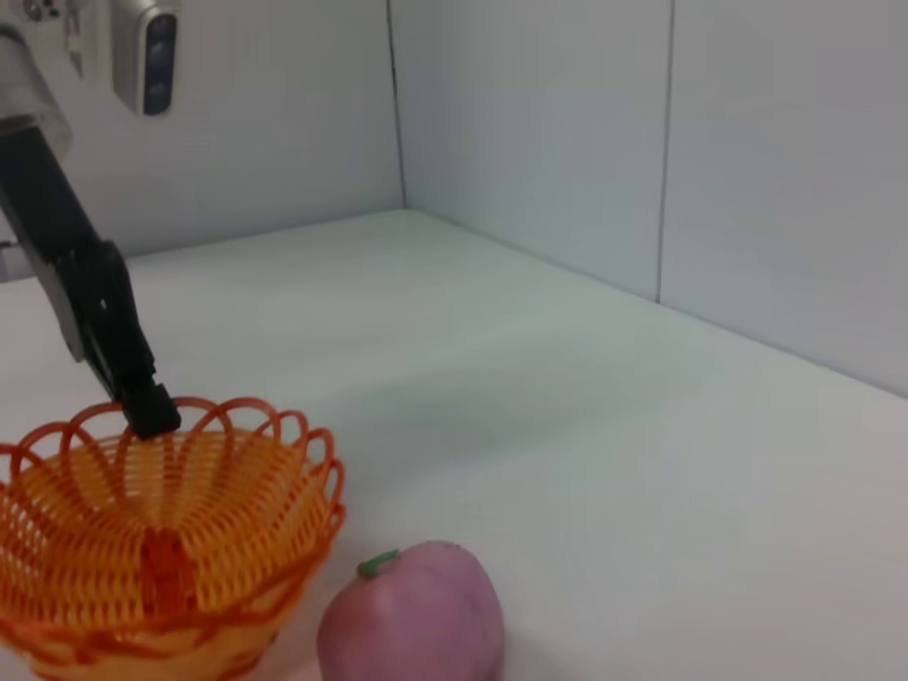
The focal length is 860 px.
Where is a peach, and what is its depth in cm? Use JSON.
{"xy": [412, 619], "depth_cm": 27.4}
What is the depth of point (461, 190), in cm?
82.1
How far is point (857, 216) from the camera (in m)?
0.472
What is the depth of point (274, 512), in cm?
35.5
